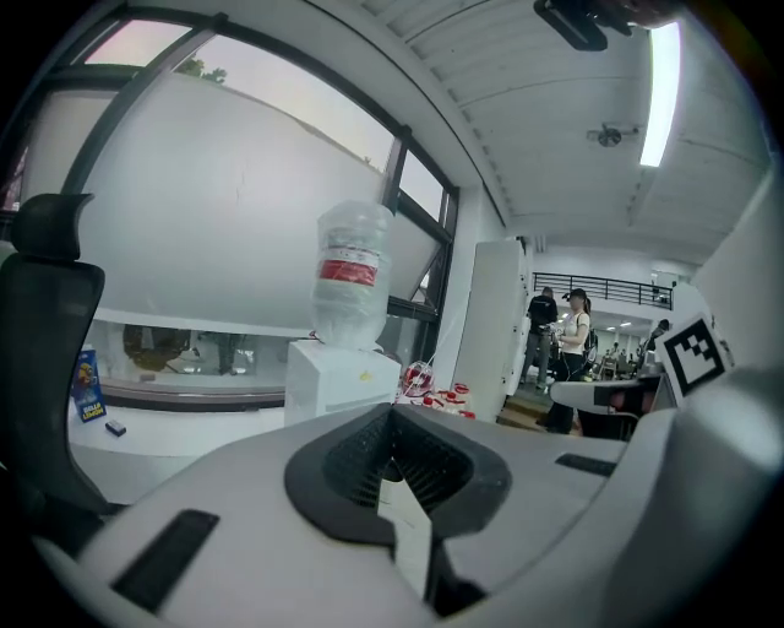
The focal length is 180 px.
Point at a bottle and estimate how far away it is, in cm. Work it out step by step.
Pixel: (349, 299)
Endpoints: (318, 271), (388, 277)
Size in pixels = √((388 - 318)² + (277 - 271)²) = 70 px
True size ≈ 21.0 cm
Distance from the camera = focal length × true size / size in pixels = 180 × 21.0 / 70 = 54.0 cm
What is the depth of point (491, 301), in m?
1.48
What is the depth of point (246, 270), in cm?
73.0
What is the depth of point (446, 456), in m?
0.06
